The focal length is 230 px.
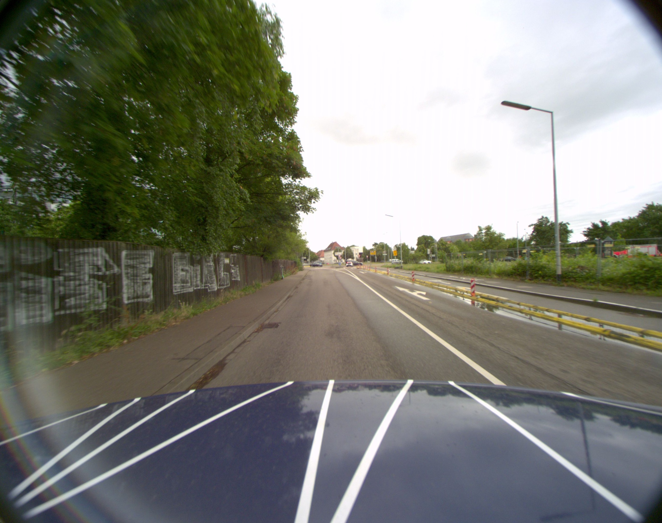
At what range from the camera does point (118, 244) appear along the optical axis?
5.63m

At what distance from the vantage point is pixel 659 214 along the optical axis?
54412mm

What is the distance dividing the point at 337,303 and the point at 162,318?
19.0 feet

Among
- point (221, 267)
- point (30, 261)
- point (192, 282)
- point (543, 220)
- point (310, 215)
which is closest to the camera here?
point (30, 261)

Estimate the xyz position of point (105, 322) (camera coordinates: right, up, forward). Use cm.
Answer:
(-462, -119, 473)

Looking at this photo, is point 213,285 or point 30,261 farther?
point 213,285

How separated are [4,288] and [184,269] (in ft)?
12.8

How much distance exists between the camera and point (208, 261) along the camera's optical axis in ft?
27.4

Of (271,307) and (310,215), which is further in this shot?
(310,215)

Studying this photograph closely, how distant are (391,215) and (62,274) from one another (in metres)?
37.1

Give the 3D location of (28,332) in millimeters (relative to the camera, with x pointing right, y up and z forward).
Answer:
(-4680, -1045, 3583)

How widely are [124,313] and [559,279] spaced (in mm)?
16314

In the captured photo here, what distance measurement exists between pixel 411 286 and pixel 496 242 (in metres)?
18.4

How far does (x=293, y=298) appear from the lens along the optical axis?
11222mm

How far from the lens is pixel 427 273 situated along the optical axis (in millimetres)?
25266

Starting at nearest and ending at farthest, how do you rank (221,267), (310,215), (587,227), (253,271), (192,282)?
(192,282) < (221,267) < (310,215) < (253,271) < (587,227)

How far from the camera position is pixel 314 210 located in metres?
11.2

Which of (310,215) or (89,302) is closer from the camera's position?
(89,302)

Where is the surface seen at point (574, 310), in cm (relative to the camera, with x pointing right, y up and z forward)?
(774, -149, 744)

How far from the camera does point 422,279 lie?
18.9 meters

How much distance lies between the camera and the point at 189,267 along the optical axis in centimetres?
753

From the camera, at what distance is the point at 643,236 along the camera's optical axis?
56.6 metres

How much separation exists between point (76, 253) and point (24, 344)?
160 centimetres
